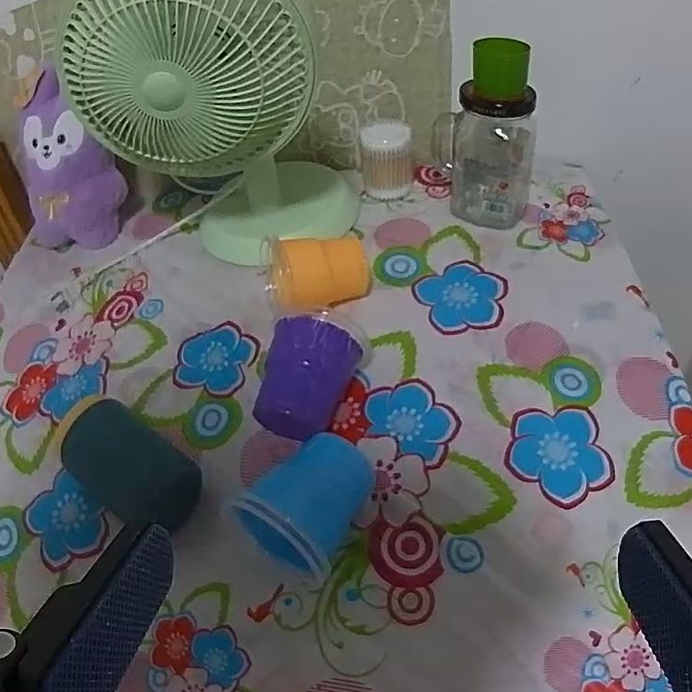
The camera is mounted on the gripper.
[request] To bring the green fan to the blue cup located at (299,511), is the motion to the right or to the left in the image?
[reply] Right.
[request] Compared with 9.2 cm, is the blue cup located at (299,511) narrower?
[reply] Yes.
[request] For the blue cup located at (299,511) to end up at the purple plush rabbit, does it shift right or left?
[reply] Left.
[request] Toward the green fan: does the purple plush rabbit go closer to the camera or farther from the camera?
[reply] Closer.
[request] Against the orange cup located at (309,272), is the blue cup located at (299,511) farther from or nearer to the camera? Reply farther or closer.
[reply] Closer.
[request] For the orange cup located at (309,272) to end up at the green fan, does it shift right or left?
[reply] Left.
